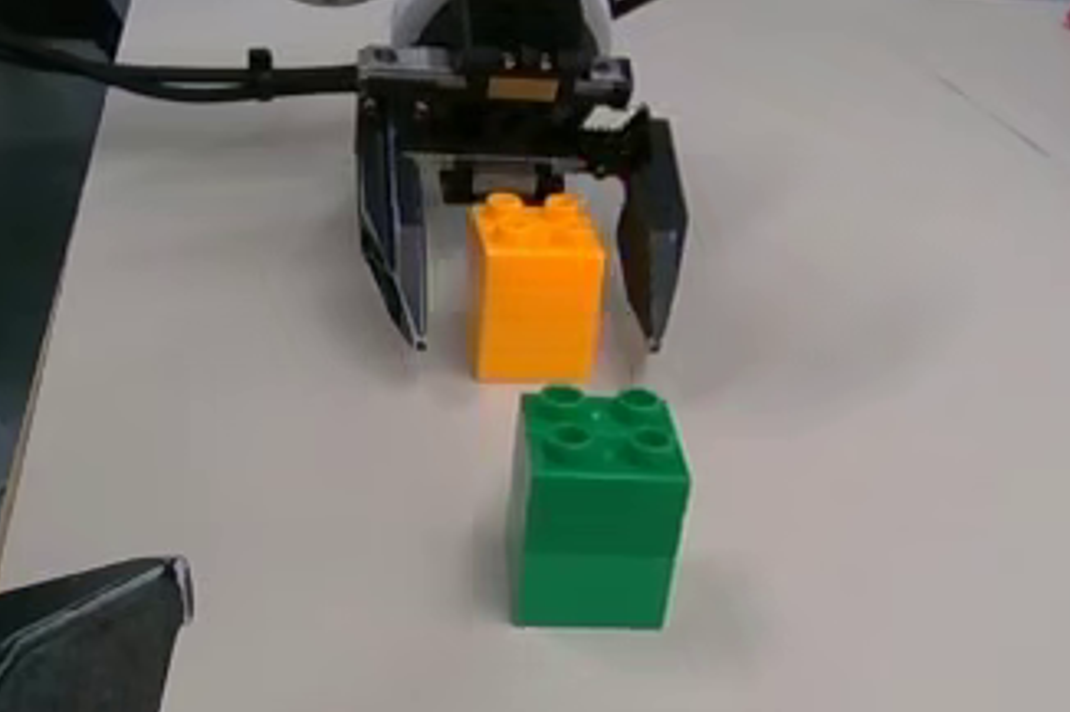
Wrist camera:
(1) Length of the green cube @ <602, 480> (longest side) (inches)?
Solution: 2 in.
